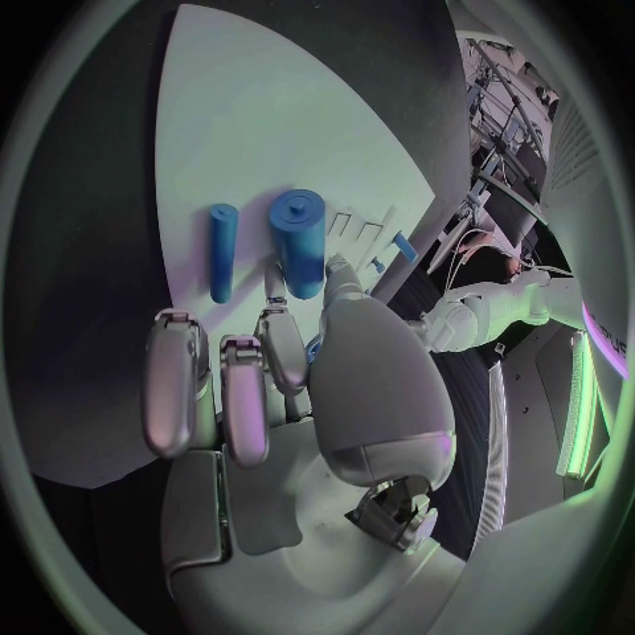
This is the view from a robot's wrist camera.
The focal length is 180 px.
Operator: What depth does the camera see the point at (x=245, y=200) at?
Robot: 9.0 centimetres
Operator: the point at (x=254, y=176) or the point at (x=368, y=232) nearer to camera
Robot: the point at (x=254, y=176)
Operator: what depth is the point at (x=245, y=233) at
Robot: 10.5 centimetres
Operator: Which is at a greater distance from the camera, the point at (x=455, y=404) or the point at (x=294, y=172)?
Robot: the point at (x=455, y=404)
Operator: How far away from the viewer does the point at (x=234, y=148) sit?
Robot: 6.7 centimetres
